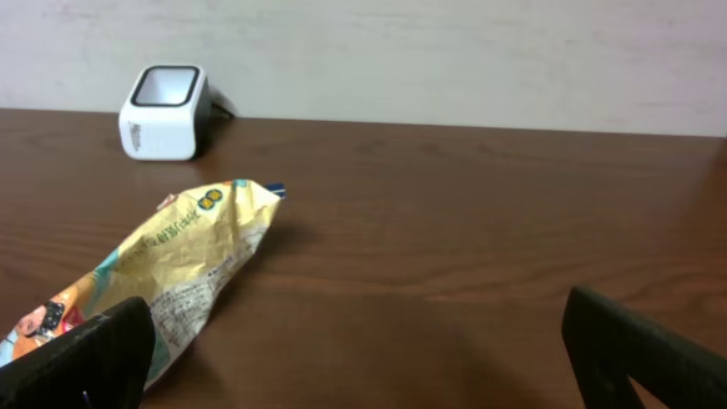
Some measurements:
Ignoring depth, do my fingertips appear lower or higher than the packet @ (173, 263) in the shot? lower
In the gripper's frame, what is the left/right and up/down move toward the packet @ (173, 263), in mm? left: 114 millimetres / down: 84 millimetres
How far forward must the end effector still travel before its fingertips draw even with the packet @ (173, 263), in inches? 6 inches
